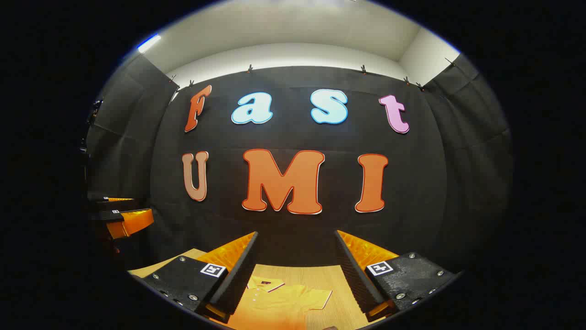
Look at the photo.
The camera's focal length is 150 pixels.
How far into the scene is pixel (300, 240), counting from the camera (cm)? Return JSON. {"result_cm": 59.8}
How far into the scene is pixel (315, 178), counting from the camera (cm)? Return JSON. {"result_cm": 61.0}
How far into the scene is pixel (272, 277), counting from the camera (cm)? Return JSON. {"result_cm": 50.2}
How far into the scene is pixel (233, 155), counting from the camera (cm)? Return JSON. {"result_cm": 63.7}
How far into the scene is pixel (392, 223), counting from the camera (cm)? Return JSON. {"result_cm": 58.7}
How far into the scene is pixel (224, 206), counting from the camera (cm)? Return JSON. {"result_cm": 61.7}
